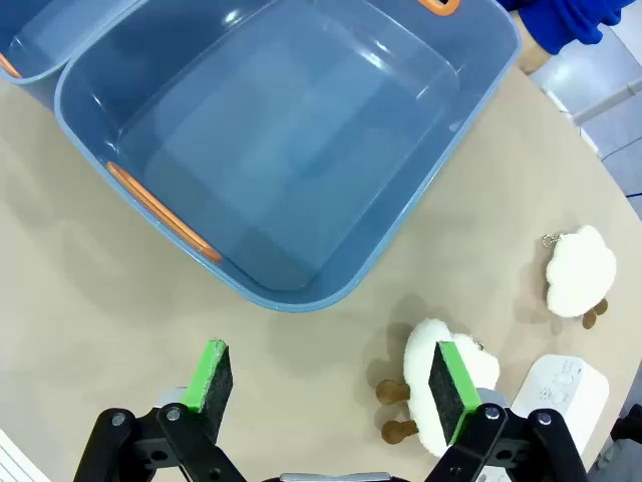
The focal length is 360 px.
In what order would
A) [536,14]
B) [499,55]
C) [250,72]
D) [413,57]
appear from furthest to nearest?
[536,14] > [413,57] > [250,72] > [499,55]

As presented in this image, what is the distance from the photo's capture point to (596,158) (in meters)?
0.32

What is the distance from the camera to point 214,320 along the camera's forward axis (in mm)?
238

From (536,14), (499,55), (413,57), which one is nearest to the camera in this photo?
(499,55)

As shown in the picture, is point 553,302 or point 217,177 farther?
point 553,302

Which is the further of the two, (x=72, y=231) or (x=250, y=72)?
(x=250, y=72)

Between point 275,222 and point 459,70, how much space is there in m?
0.21

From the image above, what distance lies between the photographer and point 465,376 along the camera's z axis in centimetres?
10.9

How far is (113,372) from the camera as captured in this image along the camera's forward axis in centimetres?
22.1

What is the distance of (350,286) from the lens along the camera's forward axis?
6.06 inches

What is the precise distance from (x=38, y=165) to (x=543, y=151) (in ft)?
1.49

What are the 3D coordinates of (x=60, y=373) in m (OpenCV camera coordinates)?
(-0.197, 0.094, 0.212)

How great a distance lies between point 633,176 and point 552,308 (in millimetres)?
1385

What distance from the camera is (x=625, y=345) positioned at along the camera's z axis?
301 millimetres

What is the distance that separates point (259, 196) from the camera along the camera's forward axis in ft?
0.81

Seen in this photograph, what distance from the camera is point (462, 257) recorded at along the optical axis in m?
0.27

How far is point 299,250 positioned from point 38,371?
0.748ft

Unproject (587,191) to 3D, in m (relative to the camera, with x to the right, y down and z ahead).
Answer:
(0.281, -0.060, 0.310)

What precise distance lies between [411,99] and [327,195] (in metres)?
0.11

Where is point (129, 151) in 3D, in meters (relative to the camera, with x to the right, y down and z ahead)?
(-0.140, -0.071, 0.233)

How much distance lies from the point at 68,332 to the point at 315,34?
30.7 centimetres

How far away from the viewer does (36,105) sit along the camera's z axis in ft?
0.75
